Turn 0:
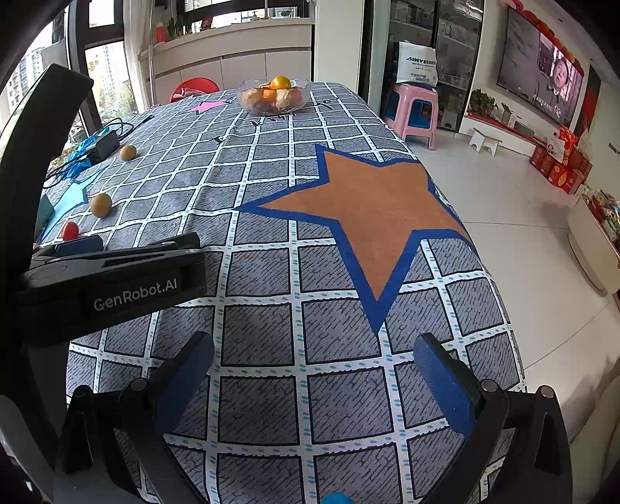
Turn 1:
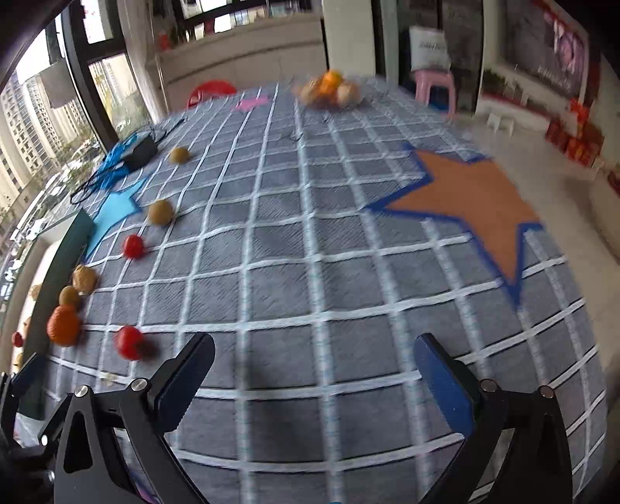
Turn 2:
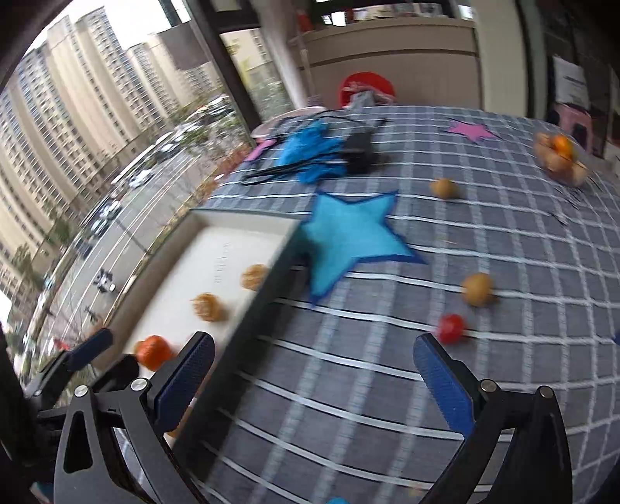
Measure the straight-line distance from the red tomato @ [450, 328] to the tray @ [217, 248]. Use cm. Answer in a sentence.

As the crow flies, the red tomato @ [450, 328] to the tray @ [217, 248] is 27.7cm.

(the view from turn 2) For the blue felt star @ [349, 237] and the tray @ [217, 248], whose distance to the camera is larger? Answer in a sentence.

Of the blue felt star @ [349, 237] and the tray @ [217, 248], the one sitting further away is the tray.

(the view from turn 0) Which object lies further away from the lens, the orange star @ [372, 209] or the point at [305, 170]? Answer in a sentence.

Given the orange star @ [372, 209] and the point at [305, 170], the farther one from the lens is the point at [305, 170].

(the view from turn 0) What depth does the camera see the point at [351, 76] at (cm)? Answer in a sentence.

The z-distance from the camera to the point at [351, 76] is 110.0cm.

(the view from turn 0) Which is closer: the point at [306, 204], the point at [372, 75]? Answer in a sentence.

For the point at [306, 204] versus the point at [372, 75], closer to the camera is the point at [306, 204].

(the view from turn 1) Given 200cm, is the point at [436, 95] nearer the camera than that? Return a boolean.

true

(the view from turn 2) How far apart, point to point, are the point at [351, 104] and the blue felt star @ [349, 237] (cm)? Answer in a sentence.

A string stretched from the point at [351, 104] to the blue felt star @ [349, 237] would measure 102.9cm.

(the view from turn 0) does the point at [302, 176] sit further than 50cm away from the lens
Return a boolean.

false

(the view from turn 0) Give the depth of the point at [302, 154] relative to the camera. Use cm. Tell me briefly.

The point at [302, 154] sits 22.5cm from the camera.

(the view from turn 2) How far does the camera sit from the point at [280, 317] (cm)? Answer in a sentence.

Looking through the camera, the point at [280, 317] is about 21.1cm away.

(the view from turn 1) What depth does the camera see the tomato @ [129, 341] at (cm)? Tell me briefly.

The z-distance from the camera to the tomato @ [129, 341] is 11.0cm.

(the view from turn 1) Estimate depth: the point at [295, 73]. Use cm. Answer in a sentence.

The point at [295, 73] has a depth from the camera of 113.9cm.

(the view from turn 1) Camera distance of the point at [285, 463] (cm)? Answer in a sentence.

The estimated depth of the point at [285, 463] from the camera is 8.4cm.

